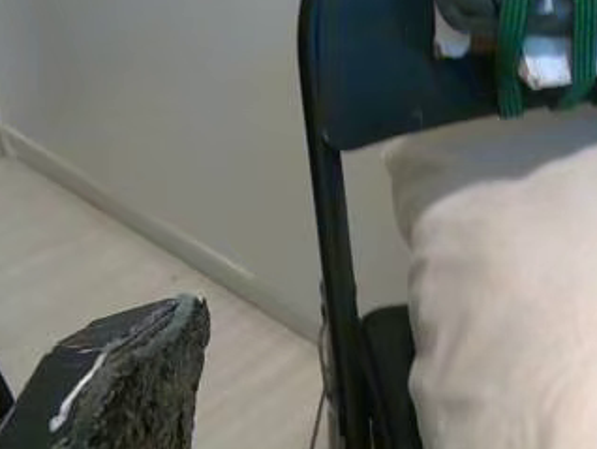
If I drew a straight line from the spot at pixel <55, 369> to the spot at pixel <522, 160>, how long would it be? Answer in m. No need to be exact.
0.46
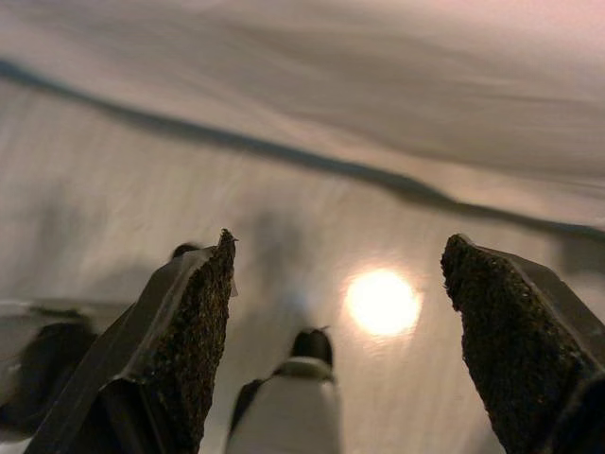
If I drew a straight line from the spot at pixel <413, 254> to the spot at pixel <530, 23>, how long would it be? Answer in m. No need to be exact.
0.45
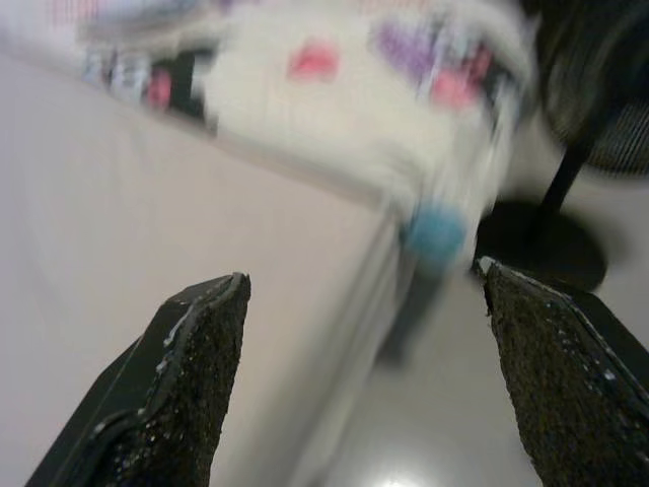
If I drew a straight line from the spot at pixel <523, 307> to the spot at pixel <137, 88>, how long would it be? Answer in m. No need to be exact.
0.66
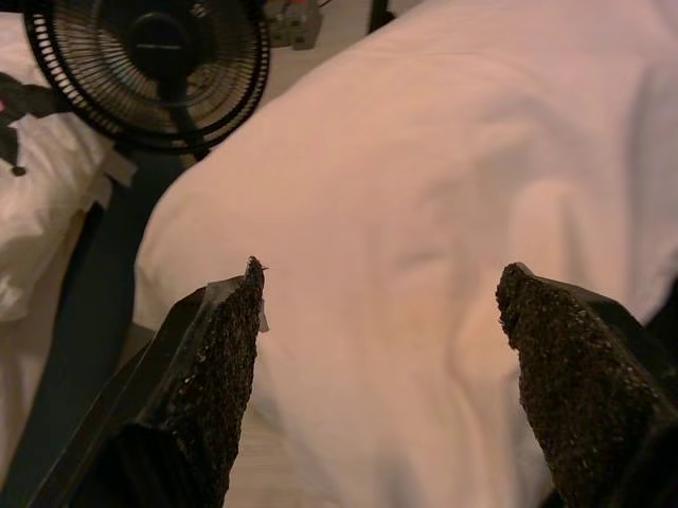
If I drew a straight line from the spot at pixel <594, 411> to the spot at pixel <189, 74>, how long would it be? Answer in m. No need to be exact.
0.71
